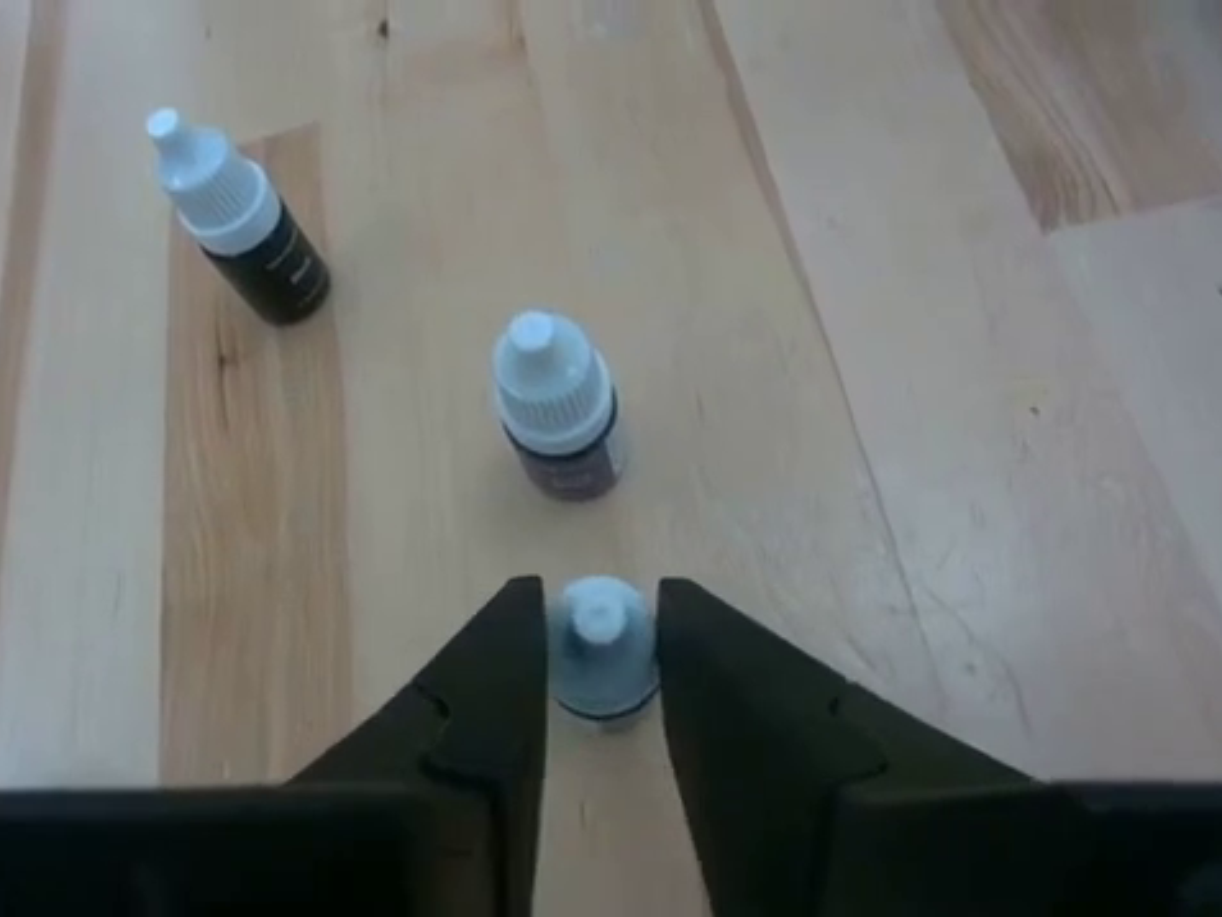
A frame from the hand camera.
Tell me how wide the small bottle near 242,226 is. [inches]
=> 0.7 inches
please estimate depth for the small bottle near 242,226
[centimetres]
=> 15.2 centimetres
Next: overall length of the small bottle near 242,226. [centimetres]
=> 4.8 centimetres
